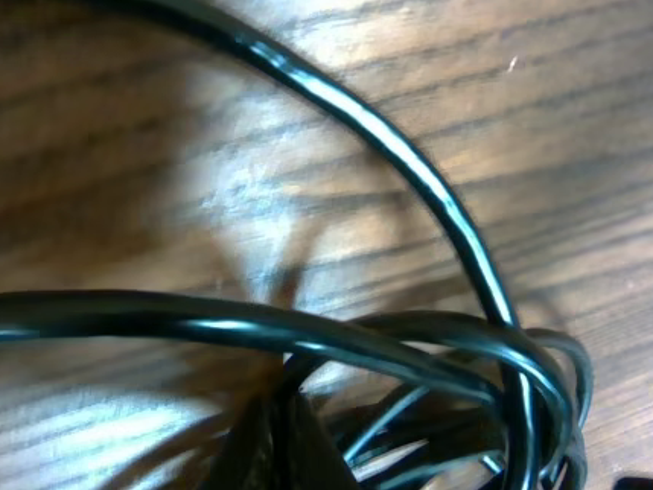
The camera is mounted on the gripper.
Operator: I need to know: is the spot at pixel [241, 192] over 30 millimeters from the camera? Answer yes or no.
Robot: Yes
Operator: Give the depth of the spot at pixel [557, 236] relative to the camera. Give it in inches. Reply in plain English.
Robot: The z-distance from the camera to the spot at pixel [557, 236] is 4.4 inches.
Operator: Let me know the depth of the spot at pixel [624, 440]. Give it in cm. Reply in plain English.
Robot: The spot at pixel [624, 440] has a depth from the camera of 17.3 centimeters.
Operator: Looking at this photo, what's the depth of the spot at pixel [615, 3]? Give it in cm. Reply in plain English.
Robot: Along the camera's viewing axis, the spot at pixel [615, 3] is 9.1 centimeters out.
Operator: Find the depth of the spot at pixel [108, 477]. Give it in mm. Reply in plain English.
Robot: From the lens, the spot at pixel [108, 477] is about 92 millimeters away.
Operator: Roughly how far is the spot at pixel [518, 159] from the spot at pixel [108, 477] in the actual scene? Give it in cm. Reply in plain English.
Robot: The actual distance between the spot at pixel [518, 159] and the spot at pixel [108, 477] is close to 10.0 centimeters.
